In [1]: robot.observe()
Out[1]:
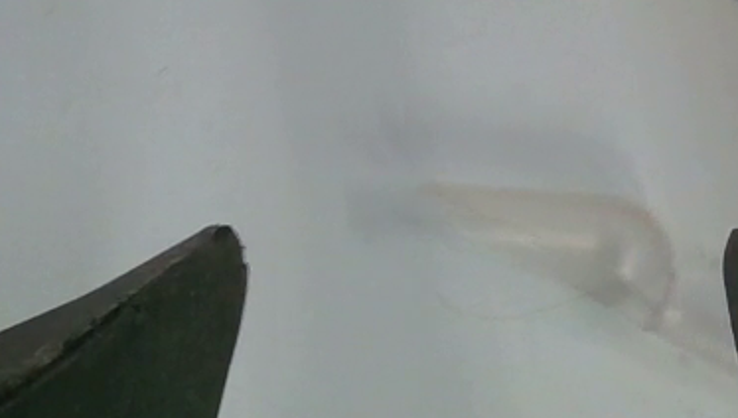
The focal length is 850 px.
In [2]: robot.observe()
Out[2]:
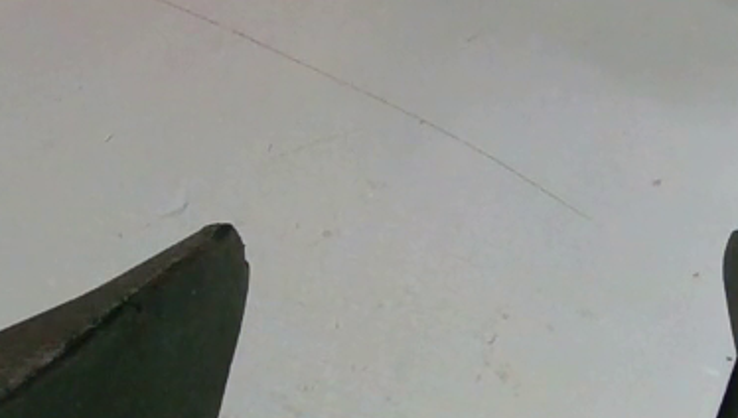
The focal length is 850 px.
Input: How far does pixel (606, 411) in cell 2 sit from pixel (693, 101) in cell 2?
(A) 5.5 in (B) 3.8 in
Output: A
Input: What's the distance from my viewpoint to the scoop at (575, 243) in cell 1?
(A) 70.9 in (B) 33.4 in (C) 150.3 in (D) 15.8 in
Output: D
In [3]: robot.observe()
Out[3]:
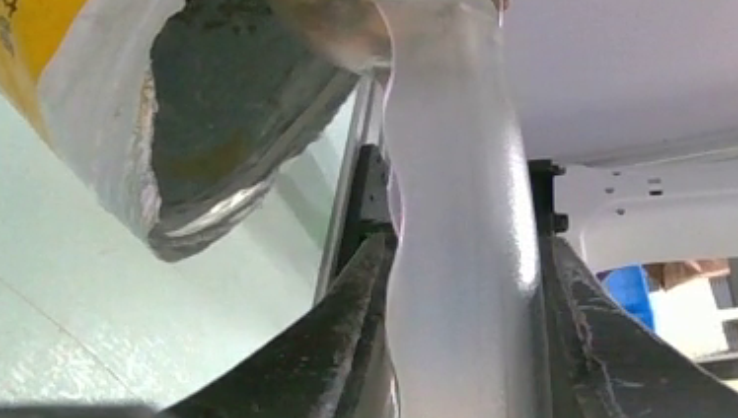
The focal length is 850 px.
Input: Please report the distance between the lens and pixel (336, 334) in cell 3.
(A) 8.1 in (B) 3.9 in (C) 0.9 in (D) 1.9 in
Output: B
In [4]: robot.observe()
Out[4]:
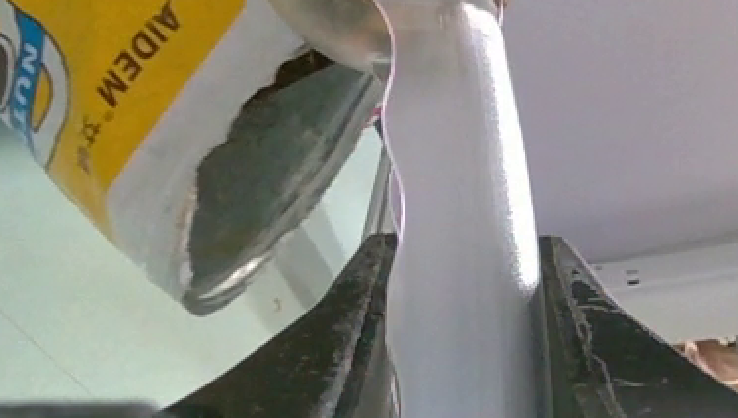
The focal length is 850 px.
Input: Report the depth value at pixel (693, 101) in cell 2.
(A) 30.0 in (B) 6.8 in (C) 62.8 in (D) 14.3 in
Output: D
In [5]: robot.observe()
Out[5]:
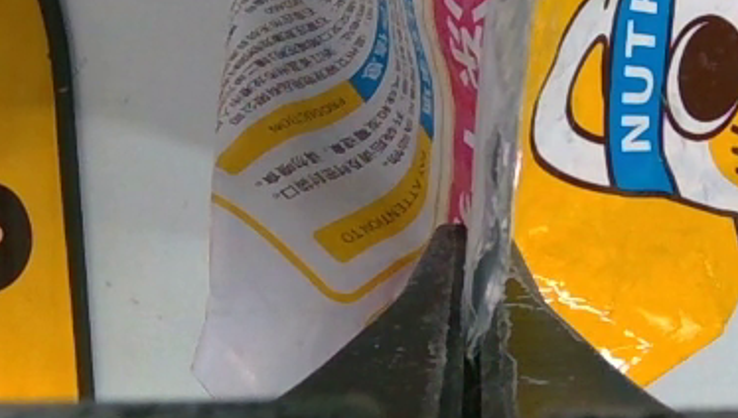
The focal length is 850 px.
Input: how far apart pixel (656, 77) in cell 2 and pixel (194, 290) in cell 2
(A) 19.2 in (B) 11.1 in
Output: B
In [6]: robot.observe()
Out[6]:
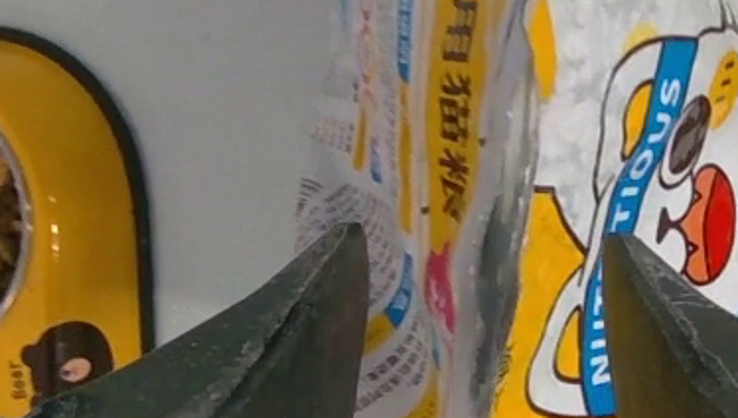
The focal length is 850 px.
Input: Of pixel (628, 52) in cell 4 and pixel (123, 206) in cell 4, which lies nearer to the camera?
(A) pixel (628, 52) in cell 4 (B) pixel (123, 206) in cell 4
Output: B
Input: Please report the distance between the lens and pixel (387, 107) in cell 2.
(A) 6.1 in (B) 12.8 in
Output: B
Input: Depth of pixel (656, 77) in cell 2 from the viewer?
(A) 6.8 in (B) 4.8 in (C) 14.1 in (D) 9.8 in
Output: C
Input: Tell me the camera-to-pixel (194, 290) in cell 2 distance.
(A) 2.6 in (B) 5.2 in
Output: B
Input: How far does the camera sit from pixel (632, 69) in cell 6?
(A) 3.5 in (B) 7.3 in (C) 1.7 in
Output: B
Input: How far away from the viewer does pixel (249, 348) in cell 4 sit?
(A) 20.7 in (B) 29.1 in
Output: A
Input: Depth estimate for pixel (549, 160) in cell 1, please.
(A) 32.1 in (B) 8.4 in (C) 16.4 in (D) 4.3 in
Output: C
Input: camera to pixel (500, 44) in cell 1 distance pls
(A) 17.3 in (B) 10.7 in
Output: A
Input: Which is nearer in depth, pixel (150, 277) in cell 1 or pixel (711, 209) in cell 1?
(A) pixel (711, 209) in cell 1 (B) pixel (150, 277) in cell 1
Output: B
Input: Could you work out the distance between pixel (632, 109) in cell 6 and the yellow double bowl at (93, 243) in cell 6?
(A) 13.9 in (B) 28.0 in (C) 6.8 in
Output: A
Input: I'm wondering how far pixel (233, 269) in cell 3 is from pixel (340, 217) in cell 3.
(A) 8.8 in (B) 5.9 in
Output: B
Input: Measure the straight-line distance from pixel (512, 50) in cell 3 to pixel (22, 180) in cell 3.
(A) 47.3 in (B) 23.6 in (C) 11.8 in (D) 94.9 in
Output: B
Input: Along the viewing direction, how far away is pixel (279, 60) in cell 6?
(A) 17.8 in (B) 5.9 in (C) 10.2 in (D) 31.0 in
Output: A
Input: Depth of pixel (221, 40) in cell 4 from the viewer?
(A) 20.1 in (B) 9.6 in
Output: B
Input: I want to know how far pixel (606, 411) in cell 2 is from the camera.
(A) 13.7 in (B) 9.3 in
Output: A
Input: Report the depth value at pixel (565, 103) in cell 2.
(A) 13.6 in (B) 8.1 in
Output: A
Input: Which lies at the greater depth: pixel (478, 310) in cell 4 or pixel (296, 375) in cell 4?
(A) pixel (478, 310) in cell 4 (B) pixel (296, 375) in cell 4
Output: A
